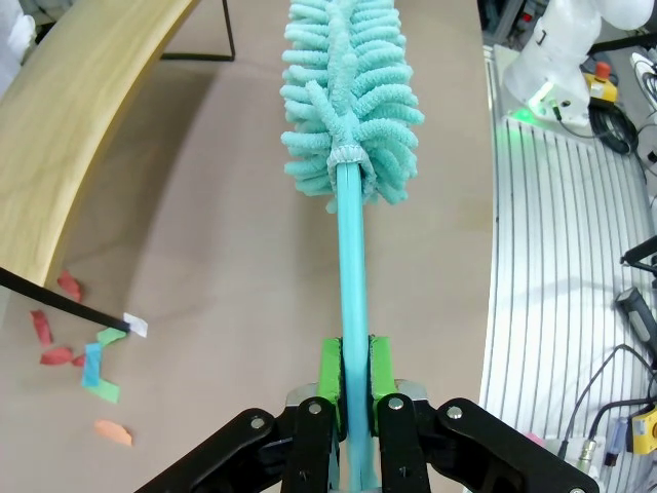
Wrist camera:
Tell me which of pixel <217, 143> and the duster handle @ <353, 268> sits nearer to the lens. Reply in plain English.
Of pixel <217, 143> and the duster handle @ <353, 268>, the one in front from the camera's view is the duster handle @ <353, 268>.
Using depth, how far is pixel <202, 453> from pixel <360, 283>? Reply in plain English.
Pixel <202, 453> and pixel <360, 283> sit about 3 inches from each other.
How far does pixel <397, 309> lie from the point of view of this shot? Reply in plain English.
From the viewpoint of this photo, pixel <397, 309> is 15 inches away.
